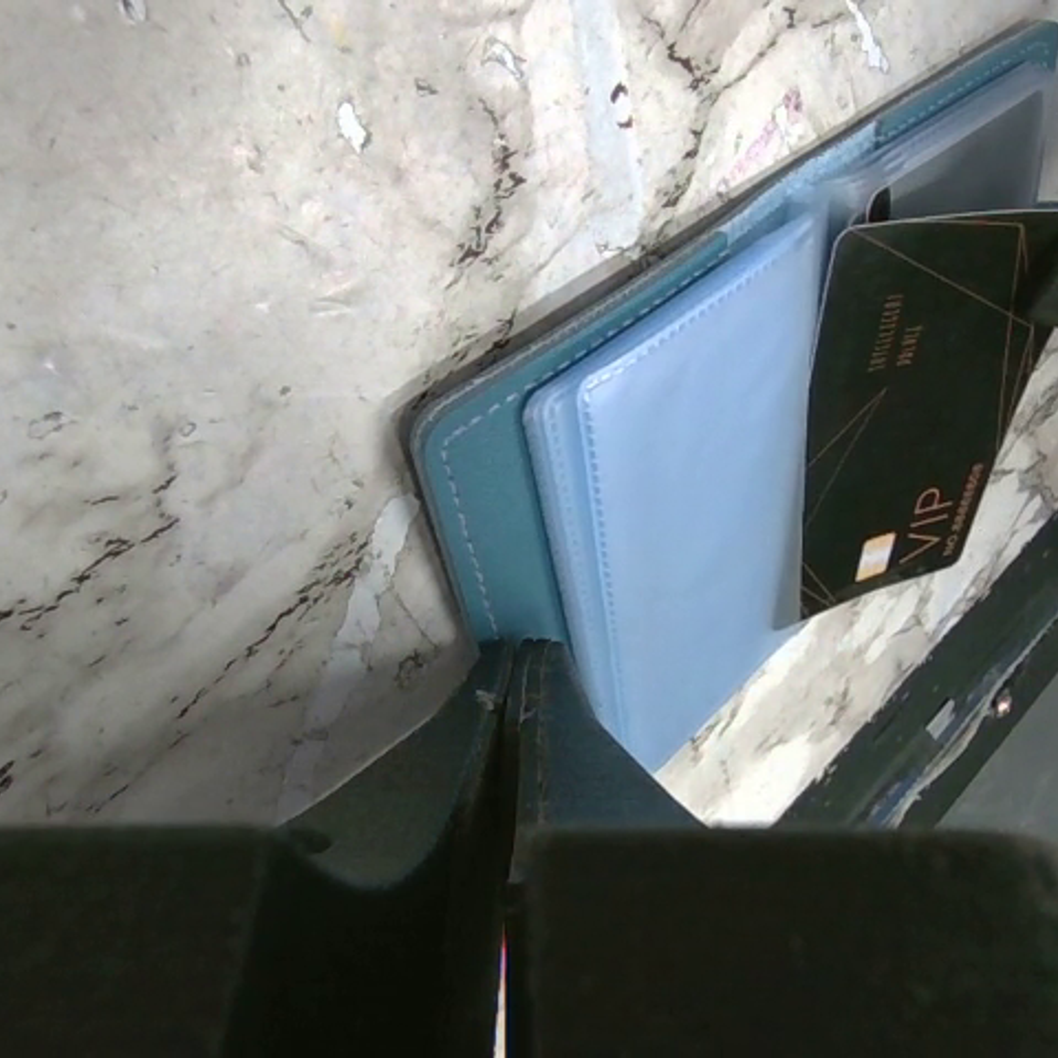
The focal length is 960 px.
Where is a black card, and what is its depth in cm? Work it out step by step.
Position in the image: (929, 347)
Opposite edges: (806, 614), (978, 215)
Span in pixels = √((978 - 806)² + (614 - 215)²) = 434 px
True span ≈ 8.4 cm
Distance from the camera = focal length × true span / span in pixels = 960 × 8.4 / 434 = 18.6 cm
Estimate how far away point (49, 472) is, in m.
0.093
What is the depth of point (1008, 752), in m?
0.433
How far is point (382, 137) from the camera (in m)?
0.103
